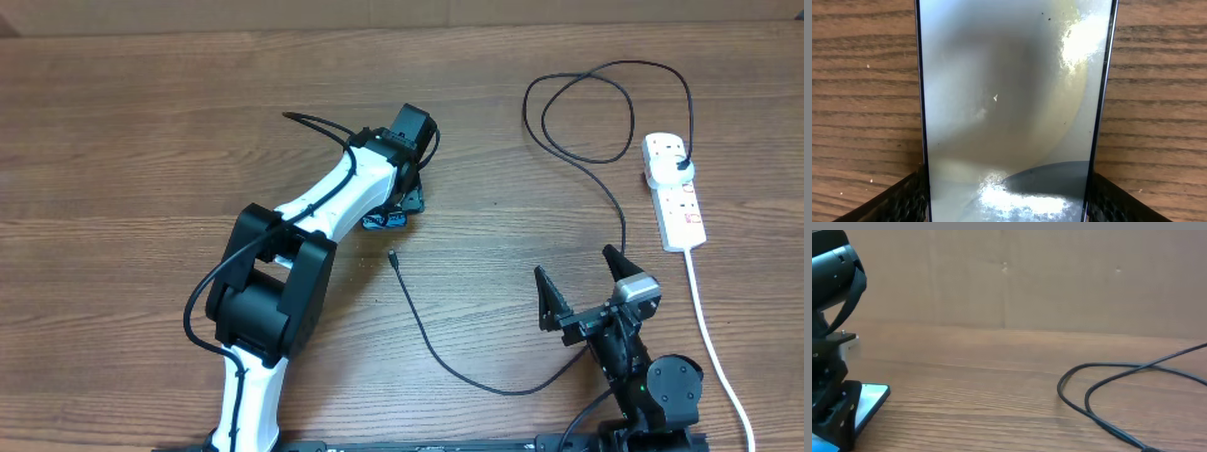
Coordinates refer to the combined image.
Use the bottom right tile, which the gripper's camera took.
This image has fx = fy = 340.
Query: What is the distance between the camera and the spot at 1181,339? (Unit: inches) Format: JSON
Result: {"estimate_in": 23}
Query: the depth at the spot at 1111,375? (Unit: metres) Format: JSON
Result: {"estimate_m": 0.49}
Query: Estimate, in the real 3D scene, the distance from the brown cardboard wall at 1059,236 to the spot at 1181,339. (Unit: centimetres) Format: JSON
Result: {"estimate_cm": 26}
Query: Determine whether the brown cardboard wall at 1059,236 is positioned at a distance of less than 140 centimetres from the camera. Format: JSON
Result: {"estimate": true}
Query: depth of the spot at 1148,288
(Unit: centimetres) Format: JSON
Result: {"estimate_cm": 58}
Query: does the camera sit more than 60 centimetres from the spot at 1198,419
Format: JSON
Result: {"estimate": false}
